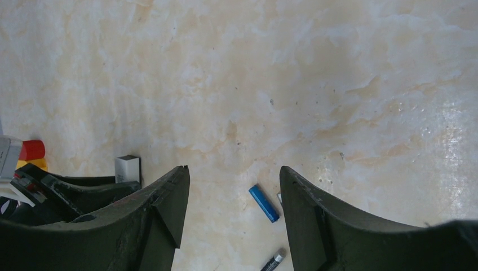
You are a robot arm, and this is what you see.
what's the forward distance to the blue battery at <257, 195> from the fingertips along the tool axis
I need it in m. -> Measured along the approach axis, the fingertips are short of the blue battery at <257, 195> by 0.041 metres.
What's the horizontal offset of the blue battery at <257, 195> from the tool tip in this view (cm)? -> Measured sideways from the fingers, the position of the blue battery at <257, 195> is 2.4 centimetres to the right.
